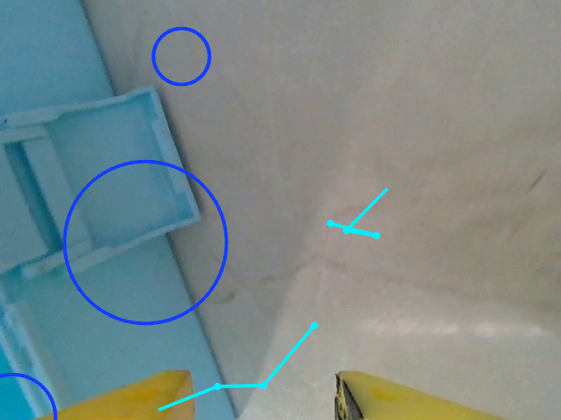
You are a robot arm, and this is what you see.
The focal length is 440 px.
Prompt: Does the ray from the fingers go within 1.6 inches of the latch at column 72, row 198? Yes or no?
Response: No

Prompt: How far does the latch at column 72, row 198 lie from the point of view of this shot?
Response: 5.2 inches

